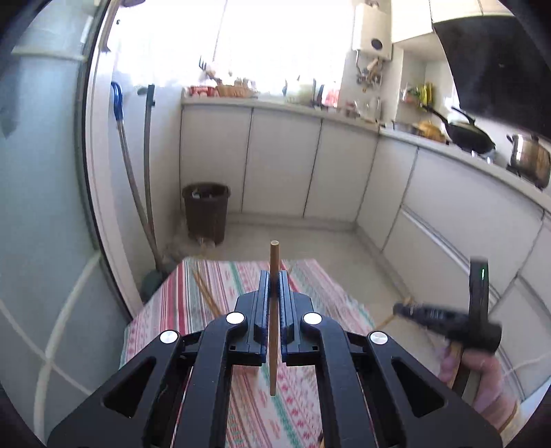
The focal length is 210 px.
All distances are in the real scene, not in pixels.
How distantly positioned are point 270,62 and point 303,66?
0.913 ft

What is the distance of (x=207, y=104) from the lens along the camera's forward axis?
3.263ft

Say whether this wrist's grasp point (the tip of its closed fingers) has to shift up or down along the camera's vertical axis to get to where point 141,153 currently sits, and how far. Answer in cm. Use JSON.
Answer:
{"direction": "up", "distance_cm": 29.9}

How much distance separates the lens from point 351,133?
116.1 centimetres

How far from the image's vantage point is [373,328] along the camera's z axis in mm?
476

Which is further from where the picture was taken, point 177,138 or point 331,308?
point 177,138

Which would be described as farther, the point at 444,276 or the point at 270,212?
the point at 270,212

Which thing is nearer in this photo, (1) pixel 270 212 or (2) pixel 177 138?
(2) pixel 177 138

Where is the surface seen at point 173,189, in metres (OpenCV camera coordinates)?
(-0.574, -0.201, 1.082)

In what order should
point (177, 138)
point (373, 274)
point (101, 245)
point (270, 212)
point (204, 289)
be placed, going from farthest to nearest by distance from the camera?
point (270, 212) → point (373, 274) → point (177, 138) → point (204, 289) → point (101, 245)

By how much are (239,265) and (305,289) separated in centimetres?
21.0

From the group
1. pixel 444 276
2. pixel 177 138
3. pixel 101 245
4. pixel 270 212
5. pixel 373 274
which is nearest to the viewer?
pixel 101 245

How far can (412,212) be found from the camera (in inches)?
35.77

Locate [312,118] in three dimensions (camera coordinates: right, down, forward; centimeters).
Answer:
(21.5, -61.4, 109.9)

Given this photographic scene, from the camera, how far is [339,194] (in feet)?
4.456

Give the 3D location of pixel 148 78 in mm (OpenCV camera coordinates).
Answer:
(-462, -532, 526)

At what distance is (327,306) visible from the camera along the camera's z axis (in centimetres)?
53.0

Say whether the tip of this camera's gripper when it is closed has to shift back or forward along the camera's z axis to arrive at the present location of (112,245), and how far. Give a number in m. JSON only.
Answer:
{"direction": "forward", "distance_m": 0.224}

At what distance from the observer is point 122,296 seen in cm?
38.8

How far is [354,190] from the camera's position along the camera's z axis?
1.351 m

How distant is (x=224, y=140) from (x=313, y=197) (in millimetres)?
658

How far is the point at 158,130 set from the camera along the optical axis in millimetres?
758

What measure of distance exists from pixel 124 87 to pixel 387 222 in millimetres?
1363

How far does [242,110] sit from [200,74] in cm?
57.0

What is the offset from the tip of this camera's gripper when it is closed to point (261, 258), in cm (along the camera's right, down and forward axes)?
(-7.4, 14.5, 99.3)

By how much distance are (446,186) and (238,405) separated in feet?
3.345

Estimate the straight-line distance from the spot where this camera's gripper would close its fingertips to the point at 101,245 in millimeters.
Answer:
393
